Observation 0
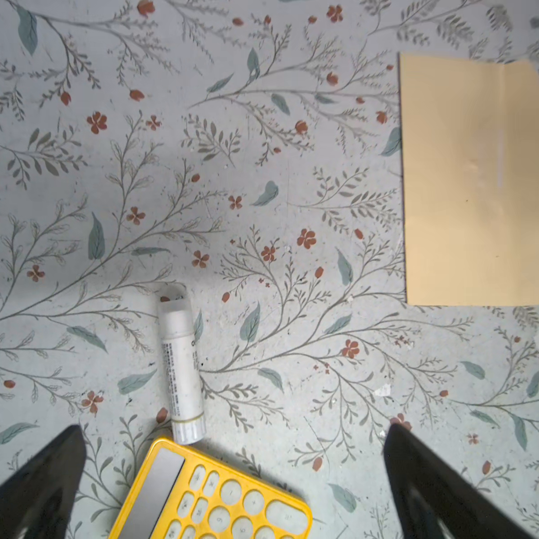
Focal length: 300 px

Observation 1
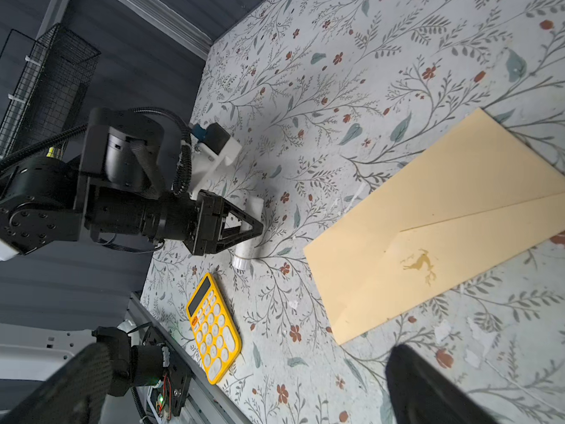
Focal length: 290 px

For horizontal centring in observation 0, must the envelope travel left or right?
left
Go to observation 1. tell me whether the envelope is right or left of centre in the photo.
right
